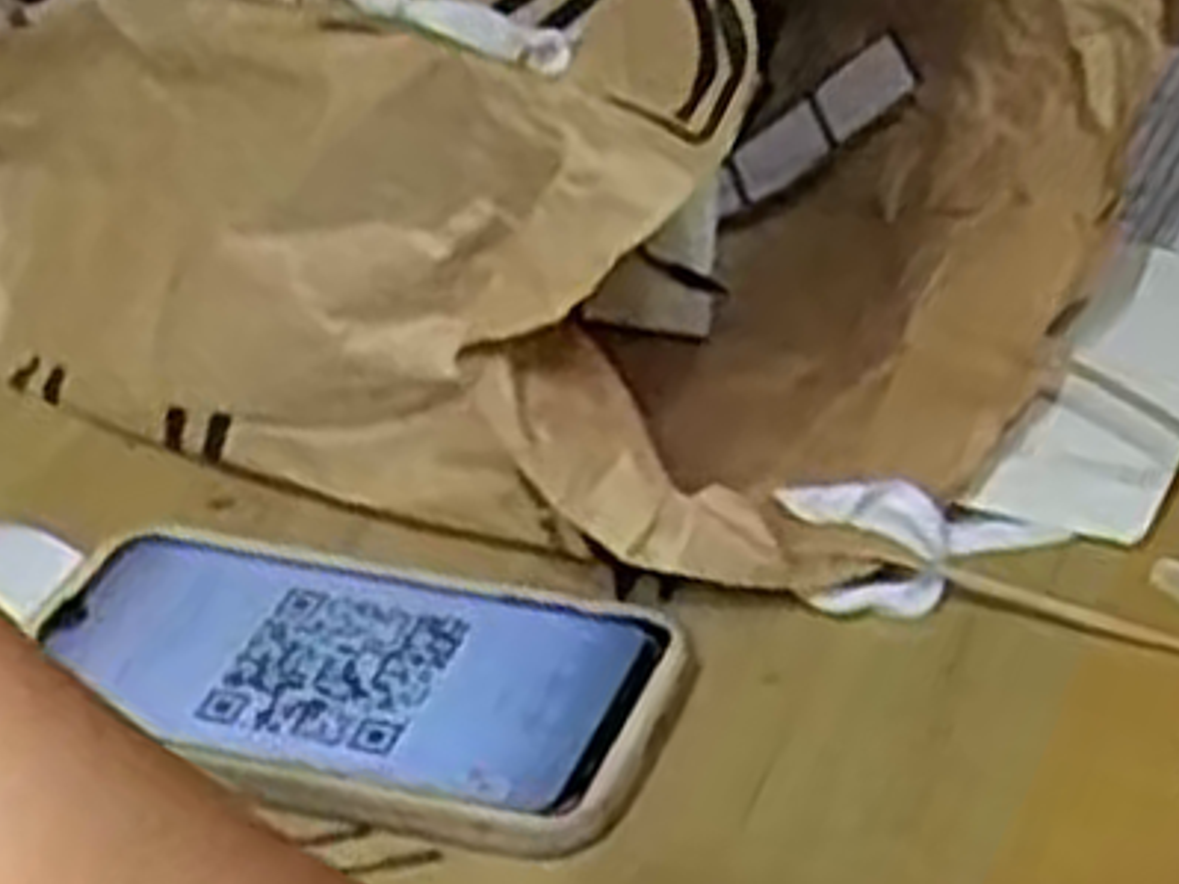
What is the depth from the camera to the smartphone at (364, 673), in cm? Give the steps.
Edges: (37, 630), (663, 732)
Real size across the line of sight: about 15.3 cm
Size in the image = sqrt((663 - 37)^2 + (732 - 630)^2) = 634 px
Focal length: about 2120 px
Distance from the camera = focal length * real size / size in the image = 2120 * 15.3 / 634 = 51.2 cm
